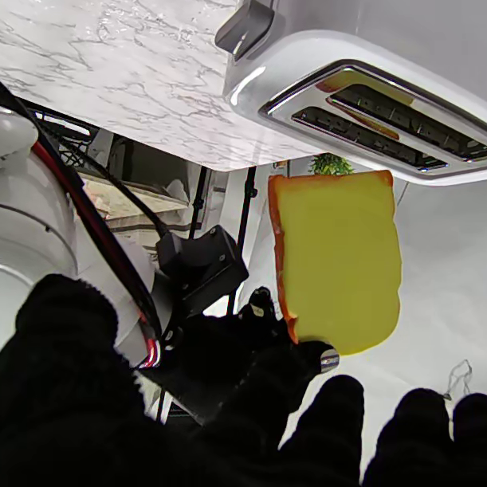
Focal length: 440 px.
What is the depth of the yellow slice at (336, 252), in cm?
32.5
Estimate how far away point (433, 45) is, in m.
0.220
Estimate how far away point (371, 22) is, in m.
0.202
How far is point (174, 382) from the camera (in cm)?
27.3
